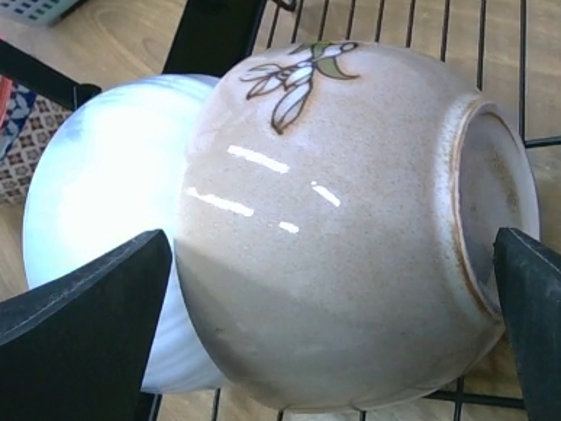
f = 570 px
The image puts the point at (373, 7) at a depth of 12.2 in.
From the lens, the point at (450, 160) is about 5.0 in away.
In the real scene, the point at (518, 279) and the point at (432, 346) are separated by 1.0 in, point to point.
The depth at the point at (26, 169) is 15.2 in.
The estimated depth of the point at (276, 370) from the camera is 5.6 in.
